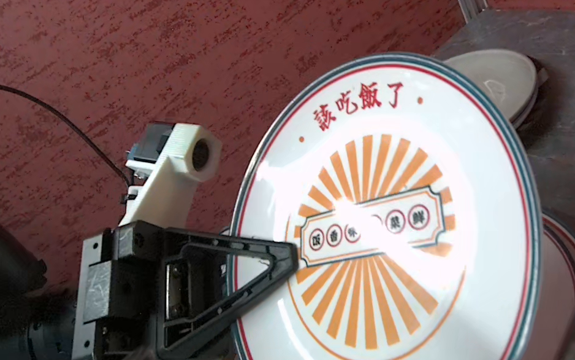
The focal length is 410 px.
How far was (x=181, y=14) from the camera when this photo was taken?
2.045 feet

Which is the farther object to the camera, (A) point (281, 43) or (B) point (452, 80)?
(A) point (281, 43)

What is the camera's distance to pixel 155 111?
0.66 meters

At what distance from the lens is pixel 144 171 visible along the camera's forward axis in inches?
11.67

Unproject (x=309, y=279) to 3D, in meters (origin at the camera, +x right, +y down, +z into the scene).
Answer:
(0.014, 0.049, 0.230)

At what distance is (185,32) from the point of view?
2.078 ft

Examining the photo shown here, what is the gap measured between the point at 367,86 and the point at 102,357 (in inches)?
7.13

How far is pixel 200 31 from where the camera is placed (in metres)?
0.64

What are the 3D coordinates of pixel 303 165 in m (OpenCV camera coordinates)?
(0.011, -0.009, 0.244)

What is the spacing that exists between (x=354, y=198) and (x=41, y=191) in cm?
57.3

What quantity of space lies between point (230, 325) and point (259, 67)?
49.8 cm

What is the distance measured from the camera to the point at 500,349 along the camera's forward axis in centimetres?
14.4

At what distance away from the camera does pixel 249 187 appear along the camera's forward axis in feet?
0.88

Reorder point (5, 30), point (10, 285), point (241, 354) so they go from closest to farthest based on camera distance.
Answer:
point (241, 354), point (10, 285), point (5, 30)

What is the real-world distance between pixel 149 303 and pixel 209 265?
0.04m

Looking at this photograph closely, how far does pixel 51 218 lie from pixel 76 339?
49.8 cm

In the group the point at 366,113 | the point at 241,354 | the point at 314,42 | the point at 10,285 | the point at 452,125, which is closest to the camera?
the point at 452,125

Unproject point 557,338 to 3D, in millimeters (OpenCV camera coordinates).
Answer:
(177, 97, 255)

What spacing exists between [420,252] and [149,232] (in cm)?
15.2

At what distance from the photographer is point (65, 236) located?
26.90 inches

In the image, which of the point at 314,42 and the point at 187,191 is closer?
the point at 187,191

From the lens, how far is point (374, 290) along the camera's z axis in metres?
0.20
